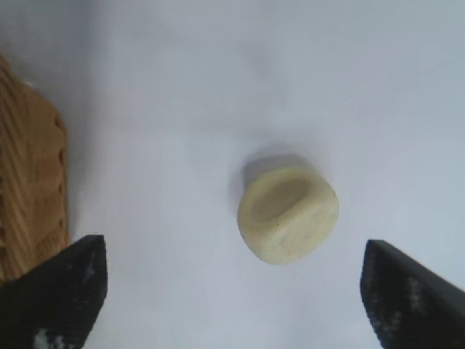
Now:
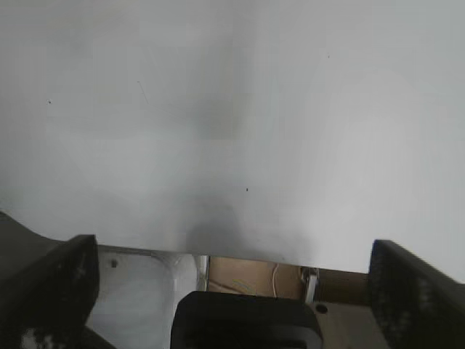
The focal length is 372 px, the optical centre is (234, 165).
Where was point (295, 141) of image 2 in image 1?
out of view
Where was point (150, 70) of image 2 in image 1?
out of view
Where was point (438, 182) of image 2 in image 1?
out of view
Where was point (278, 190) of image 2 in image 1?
out of view
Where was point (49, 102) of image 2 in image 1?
out of view
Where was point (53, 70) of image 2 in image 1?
out of view
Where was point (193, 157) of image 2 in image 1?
out of view
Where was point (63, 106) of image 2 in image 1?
out of view
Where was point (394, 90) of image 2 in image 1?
out of view
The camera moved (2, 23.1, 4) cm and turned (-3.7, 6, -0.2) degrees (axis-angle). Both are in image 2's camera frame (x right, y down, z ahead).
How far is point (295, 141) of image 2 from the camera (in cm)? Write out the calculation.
Match in image 1: out of view, so can't triangulate
Depth by eye ≈ 23.0 cm
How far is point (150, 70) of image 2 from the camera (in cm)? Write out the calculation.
Match in image 1: out of view, so can't triangulate
Depth by eye ≈ 22.7 cm
